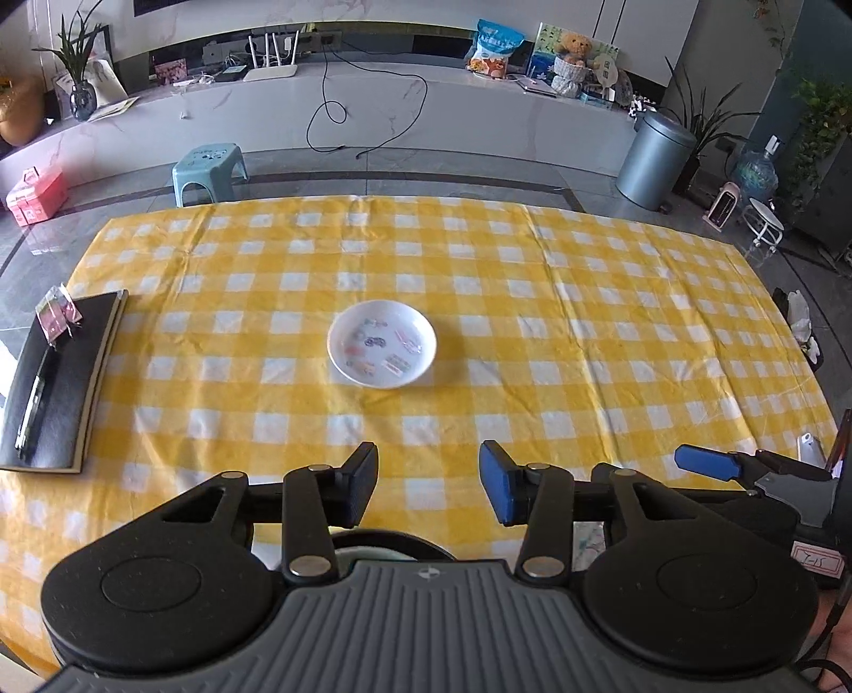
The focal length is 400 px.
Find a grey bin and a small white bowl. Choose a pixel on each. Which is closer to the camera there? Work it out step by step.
Grey bin: at (658, 155), depth ≈ 123.8 cm
Small white bowl: at (383, 345), depth ≈ 36.4 cm
Compare the depths: 36.4 < 123.8
Closer to the camera: small white bowl
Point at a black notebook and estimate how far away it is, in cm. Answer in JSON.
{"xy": [93, 340], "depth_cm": 29.8}
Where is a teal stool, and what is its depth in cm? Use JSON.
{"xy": [208, 167], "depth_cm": 96.9}
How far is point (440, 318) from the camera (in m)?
0.396
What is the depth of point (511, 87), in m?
1.246
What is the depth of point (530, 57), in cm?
128.0
